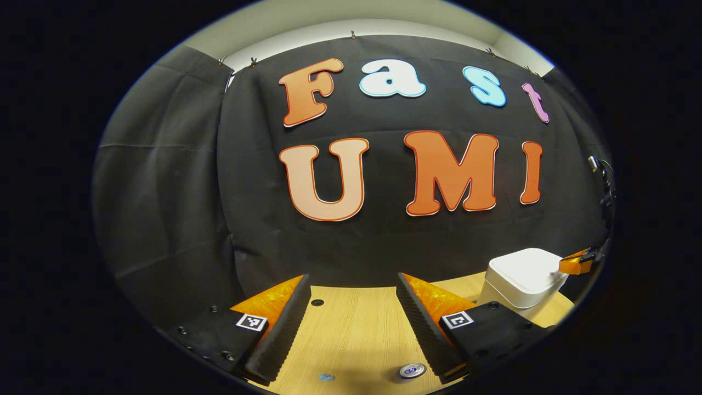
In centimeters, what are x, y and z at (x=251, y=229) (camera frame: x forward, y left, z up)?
(56.6, 36.7, -11.8)

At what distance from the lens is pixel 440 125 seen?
45.0 centimetres

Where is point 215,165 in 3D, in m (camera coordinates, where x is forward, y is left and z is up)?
(0.516, 0.524, 0.155)

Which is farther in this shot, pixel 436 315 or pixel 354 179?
pixel 354 179

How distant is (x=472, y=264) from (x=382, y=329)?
452 mm

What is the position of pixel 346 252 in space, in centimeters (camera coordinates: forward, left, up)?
(58.2, 1.7, -20.3)

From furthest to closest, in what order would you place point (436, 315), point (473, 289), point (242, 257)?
point (242, 257)
point (473, 289)
point (436, 315)

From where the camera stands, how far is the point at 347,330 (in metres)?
0.375

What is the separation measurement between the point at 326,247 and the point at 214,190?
0.488 meters

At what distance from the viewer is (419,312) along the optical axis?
8.1 centimetres

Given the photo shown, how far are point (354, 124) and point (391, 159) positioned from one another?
165 millimetres

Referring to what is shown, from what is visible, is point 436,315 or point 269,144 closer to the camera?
point 436,315

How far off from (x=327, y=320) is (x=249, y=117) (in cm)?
85.1

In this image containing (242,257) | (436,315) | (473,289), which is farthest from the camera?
(242,257)

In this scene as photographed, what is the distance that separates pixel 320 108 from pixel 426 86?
1.214ft

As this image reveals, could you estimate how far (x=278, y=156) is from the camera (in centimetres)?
55.3

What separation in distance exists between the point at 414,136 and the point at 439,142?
3.21 inches

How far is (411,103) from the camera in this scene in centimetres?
44.8

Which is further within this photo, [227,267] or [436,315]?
[227,267]

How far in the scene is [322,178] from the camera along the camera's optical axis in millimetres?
534

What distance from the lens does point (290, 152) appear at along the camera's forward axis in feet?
1.741

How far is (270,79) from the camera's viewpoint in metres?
0.492

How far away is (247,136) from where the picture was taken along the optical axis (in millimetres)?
527
